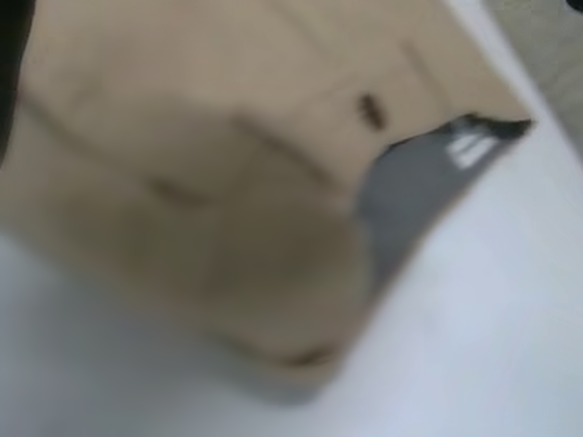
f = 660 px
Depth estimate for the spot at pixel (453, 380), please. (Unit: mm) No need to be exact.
About 273 millimetres
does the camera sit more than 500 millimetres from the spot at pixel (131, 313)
Nope
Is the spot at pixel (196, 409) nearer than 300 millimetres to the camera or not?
Yep
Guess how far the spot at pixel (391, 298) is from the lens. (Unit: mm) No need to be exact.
About 275 millimetres
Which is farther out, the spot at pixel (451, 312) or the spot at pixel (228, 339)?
The spot at pixel (451, 312)
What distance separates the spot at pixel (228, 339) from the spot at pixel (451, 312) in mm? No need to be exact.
About 130 millimetres
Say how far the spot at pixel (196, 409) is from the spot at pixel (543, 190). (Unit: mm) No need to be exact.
About 362 millimetres
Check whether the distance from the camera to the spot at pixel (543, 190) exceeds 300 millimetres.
Yep
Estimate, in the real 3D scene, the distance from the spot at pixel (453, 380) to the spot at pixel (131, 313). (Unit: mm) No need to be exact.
About 144 millimetres
